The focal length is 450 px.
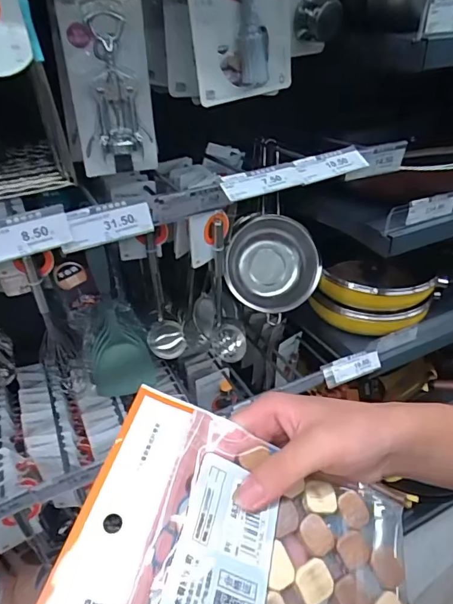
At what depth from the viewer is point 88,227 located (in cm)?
48.4

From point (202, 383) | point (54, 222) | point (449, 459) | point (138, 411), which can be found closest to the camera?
point (138, 411)

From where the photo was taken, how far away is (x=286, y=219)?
88.7 cm

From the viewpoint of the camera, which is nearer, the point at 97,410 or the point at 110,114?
the point at 110,114

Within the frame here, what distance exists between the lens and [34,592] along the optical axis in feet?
3.118

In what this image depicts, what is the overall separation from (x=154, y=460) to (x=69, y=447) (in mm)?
610

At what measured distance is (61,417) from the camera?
2.793ft

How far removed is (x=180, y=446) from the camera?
0.263m

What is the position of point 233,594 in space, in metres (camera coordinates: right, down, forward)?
(0.003, 0.143, 0.224)

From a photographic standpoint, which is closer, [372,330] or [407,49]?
[407,49]

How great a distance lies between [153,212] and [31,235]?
134 millimetres

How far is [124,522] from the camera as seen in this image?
0.226m

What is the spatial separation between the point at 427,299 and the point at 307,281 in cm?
24.4

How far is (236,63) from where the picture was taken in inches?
21.07

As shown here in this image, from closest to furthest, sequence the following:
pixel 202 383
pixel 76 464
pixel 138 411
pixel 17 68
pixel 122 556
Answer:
pixel 122 556 < pixel 138 411 < pixel 17 68 < pixel 76 464 < pixel 202 383

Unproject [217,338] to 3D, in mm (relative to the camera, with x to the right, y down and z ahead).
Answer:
(-17, 70, 868)

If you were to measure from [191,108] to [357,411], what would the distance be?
0.479 metres

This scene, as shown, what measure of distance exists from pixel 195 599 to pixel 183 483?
5.4 centimetres

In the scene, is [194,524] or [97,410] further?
[97,410]

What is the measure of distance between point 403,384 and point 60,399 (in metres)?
0.822

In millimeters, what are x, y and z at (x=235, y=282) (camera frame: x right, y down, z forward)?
(19, -40, 919)

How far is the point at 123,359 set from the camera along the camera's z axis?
78.6 centimetres

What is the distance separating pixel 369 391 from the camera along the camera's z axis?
115.9 cm
